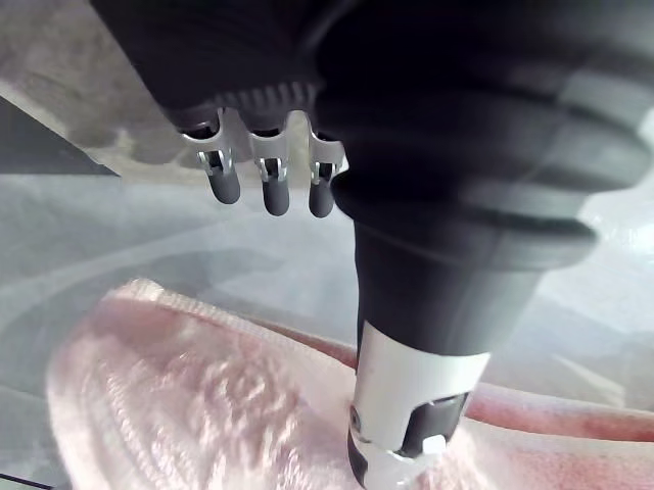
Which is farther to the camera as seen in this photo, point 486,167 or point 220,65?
point 220,65

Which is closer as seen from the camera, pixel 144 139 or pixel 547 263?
pixel 547 263

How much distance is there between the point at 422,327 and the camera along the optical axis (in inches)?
2.62

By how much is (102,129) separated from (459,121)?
167 millimetres

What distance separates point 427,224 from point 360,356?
0.050 metres

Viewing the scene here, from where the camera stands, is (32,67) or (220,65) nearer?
(220,65)

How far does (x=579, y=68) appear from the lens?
41mm

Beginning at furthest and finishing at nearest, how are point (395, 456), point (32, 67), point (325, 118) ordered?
point (32, 67), point (395, 456), point (325, 118)

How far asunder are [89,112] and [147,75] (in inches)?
3.30

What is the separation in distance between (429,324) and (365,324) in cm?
1.9

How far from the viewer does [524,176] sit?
49 millimetres

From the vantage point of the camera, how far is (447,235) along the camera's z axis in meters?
0.056

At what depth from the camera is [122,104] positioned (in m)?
0.129

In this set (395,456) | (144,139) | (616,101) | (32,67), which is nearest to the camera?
(616,101)

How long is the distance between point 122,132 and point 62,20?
59 millimetres

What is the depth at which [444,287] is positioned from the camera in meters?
0.061

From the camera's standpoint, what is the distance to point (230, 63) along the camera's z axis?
70mm

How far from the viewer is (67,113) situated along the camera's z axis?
135 mm

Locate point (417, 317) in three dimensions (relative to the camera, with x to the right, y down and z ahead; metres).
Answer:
(0.017, 0.014, 0.066)

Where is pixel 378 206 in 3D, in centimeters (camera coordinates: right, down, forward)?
(0.8, -0.9, 6.0)

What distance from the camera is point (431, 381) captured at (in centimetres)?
7.3

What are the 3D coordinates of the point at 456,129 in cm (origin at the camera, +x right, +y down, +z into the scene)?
(1.8, -1.9, 4.7)

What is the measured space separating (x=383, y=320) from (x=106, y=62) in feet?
0.425
